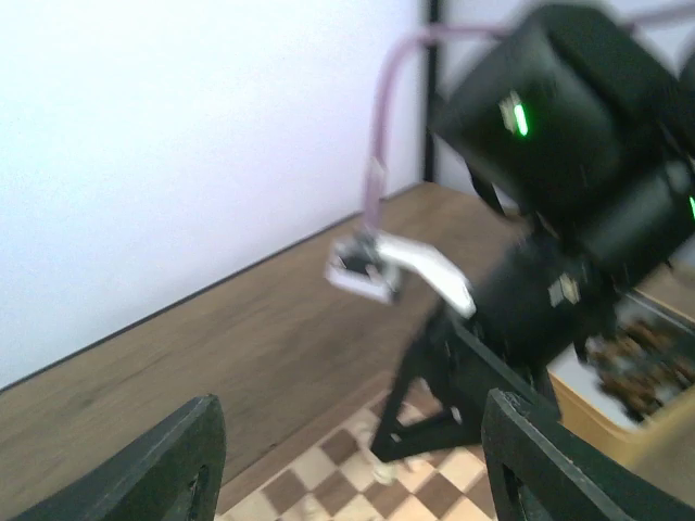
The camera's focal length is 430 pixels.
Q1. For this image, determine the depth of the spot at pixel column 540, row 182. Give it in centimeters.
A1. Somewhere near 16.2 cm.

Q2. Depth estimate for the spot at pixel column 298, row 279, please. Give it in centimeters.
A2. 66.1 cm, roughly.

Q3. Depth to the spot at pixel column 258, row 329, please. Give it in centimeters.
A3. That's 57.0 cm.

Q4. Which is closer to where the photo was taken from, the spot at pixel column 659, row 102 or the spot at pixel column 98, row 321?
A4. Looks like the spot at pixel column 659, row 102.

